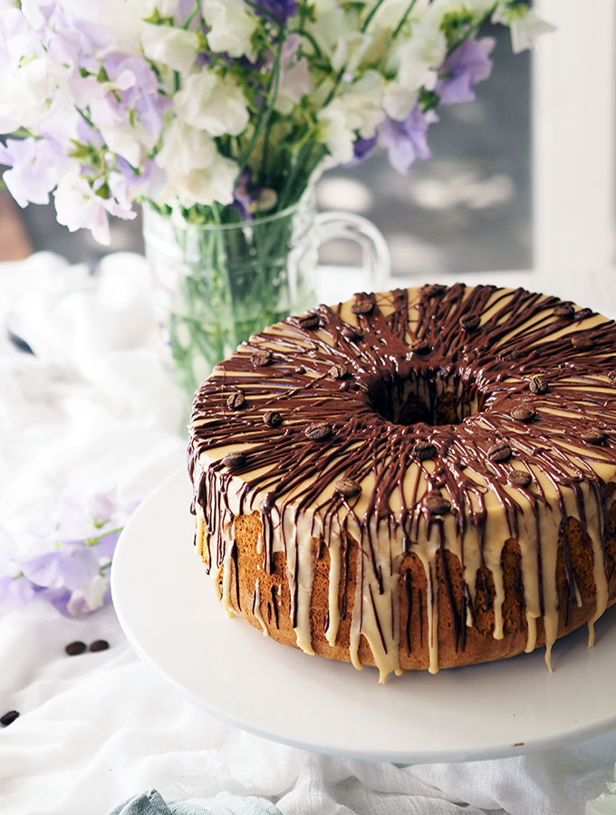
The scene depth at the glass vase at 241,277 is 842 mm.
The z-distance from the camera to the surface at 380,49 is 806 mm.
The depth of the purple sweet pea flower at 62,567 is 778 mm.
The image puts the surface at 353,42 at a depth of 792 mm.
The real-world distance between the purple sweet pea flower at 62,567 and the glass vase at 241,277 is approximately 181 mm.
